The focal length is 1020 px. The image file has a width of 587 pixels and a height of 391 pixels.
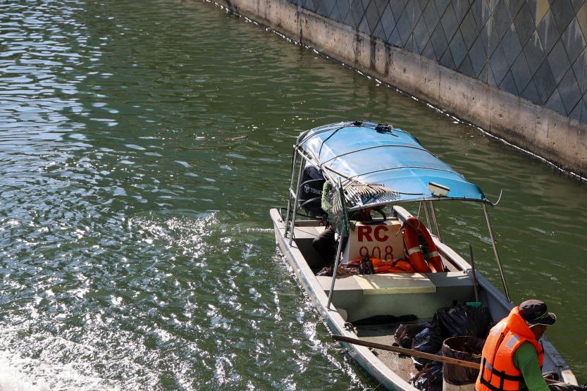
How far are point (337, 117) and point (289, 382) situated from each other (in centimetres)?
1070

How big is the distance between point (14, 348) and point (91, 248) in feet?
10.1

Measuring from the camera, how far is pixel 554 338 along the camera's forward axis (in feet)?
41.4

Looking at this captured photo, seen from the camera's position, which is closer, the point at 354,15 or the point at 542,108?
the point at 542,108

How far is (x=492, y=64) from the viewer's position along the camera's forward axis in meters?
20.2

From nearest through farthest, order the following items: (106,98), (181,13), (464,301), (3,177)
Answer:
(464,301) → (3,177) → (106,98) → (181,13)

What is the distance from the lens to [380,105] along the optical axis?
2234 centimetres

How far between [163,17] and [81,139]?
446 inches

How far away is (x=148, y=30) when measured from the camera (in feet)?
93.1

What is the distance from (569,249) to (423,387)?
17.8ft

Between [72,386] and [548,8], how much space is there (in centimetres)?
1154

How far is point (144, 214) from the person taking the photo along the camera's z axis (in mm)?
16078

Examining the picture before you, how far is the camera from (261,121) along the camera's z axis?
21124 mm

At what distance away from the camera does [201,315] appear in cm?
1290

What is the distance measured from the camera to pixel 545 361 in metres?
10.6

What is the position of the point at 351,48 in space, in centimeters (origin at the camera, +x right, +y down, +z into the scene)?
(140, -356, 2514)

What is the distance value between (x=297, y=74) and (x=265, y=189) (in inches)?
315

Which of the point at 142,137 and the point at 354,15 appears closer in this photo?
the point at 142,137

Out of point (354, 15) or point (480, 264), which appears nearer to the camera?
point (480, 264)

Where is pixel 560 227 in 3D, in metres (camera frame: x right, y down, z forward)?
(4.16, 0.50, 16.05)

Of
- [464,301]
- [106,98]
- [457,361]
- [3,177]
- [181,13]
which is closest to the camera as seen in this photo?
[457,361]

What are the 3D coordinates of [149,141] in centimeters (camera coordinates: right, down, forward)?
(-274, -103, 1954)

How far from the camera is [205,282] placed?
1386 centimetres
